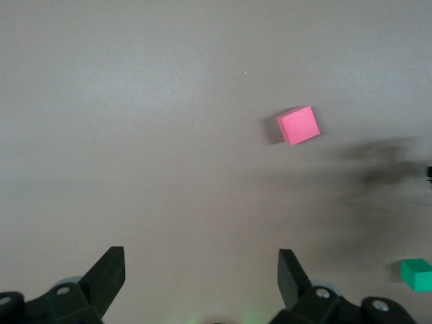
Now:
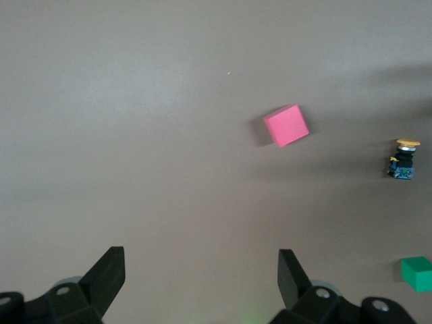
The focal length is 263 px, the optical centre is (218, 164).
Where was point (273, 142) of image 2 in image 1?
[284, 140]
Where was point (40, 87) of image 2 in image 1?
[62, 77]
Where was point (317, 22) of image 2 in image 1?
[332, 29]
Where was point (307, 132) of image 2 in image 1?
[318, 132]
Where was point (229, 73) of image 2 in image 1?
[245, 72]
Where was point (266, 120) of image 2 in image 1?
[279, 119]
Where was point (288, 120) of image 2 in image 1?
[301, 120]
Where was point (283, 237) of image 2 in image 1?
[288, 234]
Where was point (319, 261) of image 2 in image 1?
[322, 259]
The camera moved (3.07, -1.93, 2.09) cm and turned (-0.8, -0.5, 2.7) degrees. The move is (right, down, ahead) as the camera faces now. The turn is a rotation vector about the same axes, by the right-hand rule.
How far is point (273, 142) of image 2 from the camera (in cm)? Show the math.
In image 1: (284, 140)
Lens distortion: small
With the camera's turn undone = (284, 140) rotated by (0.8, 0.5, -2.7) degrees = (285, 133)
Parallax in x = 285 - 273 = 12 px
Pixels from centre = 285 - 218 = 67 px
Depth = (focal length * move right - pixels from centre * move ahead) / parallax = (263 * 3.07 - 67 * 2.09) / 12 = (807.41 - 140.03) / 12 = 667.38 / 12 = 55.6 cm
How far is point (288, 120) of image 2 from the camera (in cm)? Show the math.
In image 1: (301, 120)
Lens distortion: small
With the camera's turn undone = (301, 120) rotated by (0.8, 0.5, -2.7) degrees = (301, 112)
Parallax in x = 301 - 288 = 13 px
Pixels from centre = 301 - 218 = 83 px
Depth = (focal length * move right - pixels from centre * move ahead) / parallax = (263 * 3.07 - 83 * 2.09) / 13 = (807.41 - 173.47) / 13 = 633.94 / 13 = 48.8 cm
